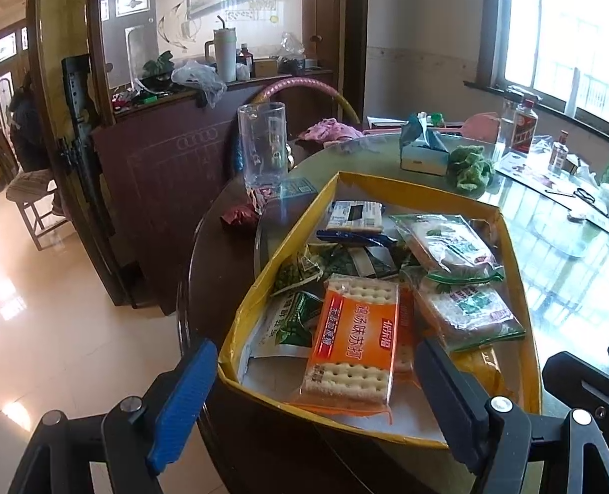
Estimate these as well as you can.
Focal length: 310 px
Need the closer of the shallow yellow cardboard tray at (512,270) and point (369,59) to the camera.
the shallow yellow cardboard tray at (512,270)
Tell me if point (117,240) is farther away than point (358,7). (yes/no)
no
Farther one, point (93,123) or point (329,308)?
point (93,123)
